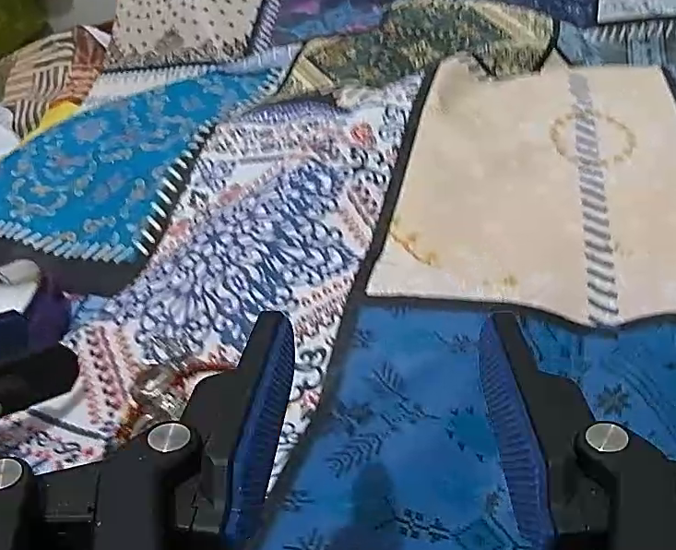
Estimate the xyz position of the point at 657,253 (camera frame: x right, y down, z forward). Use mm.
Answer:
(146, -6, 234)

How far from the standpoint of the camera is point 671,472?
6.9 cm

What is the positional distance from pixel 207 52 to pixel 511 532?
608 mm

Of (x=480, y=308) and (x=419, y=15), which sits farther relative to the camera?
(x=419, y=15)

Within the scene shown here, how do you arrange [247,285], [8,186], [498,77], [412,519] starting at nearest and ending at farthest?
[412,519], [247,285], [498,77], [8,186]

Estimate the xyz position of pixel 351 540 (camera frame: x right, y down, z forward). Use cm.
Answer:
(0.3, 7.8, 15.5)

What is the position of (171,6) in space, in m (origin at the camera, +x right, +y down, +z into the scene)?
(-0.217, -0.330, 0.642)

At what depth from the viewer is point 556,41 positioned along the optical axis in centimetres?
42.0

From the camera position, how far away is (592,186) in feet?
0.928

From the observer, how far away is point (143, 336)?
251mm

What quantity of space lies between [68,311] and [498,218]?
25.6 cm

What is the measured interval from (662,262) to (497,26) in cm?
33.1

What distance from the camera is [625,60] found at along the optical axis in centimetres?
47.1

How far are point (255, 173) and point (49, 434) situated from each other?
0.213 meters

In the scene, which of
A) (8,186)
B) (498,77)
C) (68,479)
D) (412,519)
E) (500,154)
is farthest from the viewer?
(8,186)

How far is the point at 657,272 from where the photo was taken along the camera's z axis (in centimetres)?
22.5

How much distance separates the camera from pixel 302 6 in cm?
65.0

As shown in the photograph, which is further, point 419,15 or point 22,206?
point 419,15

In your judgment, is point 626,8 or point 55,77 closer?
point 626,8

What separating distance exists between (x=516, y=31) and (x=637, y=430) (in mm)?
403

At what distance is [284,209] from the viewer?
27.8 cm

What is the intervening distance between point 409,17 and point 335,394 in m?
0.407

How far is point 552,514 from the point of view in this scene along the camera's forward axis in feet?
0.228
